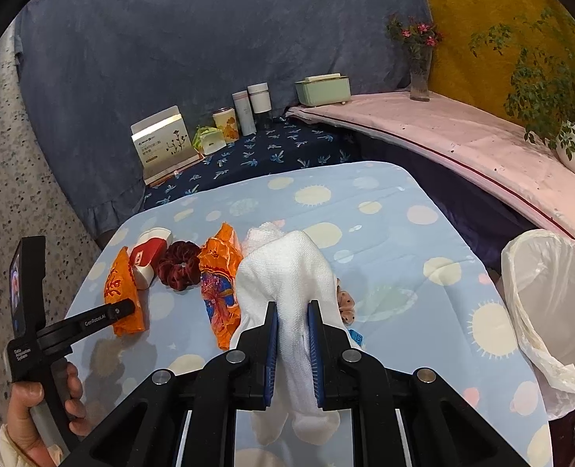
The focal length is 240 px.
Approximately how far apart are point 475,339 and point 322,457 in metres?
0.172

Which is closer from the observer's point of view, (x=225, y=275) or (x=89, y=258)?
(x=225, y=275)

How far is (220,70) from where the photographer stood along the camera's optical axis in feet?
2.536

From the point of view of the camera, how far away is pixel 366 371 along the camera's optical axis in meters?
0.064

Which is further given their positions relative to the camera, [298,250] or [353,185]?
[353,185]

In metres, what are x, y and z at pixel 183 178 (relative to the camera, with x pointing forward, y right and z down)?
(0.699, -0.322, -0.173)

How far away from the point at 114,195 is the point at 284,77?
83.5cm

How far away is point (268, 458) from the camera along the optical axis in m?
0.128

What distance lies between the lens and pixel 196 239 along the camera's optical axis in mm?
370

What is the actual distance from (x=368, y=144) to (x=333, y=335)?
0.801 m

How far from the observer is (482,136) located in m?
0.462

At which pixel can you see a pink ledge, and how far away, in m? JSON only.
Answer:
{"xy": [469, 143], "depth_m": 0.419}

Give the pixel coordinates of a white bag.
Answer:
[555, 300]

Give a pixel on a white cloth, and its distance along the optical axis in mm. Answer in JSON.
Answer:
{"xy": [288, 273], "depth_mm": 118}

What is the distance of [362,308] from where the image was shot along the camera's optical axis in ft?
0.734

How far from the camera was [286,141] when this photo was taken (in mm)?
772

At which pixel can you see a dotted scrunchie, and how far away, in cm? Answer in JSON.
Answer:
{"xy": [345, 304], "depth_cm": 21.4}

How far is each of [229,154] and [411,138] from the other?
1.864 ft

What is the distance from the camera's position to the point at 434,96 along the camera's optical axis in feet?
2.955

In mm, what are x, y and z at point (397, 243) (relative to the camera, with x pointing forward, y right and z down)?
(281, 136, 11)

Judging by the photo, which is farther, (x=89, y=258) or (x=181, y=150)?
(x=181, y=150)
